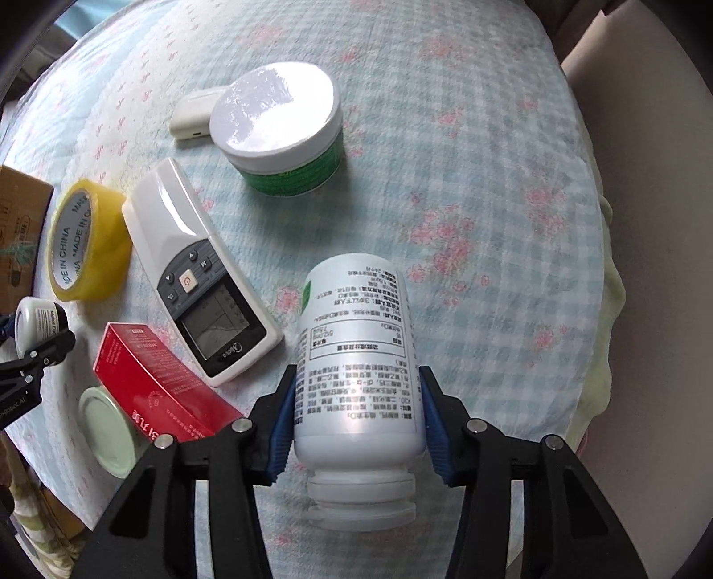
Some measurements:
Which is nearest the camera out of the light blue flowered cloth at 468,178 and the white printed bottle at 357,356? Format: JSON
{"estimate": "white printed bottle"}
how far away is the spot at pixel 522,121 from the camera in this shot
(in centimeters) Format: JSON
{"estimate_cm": 17.6}
How far back from the lens is the spot at pixel 215,348? (in centimeters) Format: JSON
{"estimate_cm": 15.7}
How much farther from the camera is the spot at pixel 342,241 than the spot at pixel 239,116? (in centimeters) Format: JSON
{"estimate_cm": 5.8}
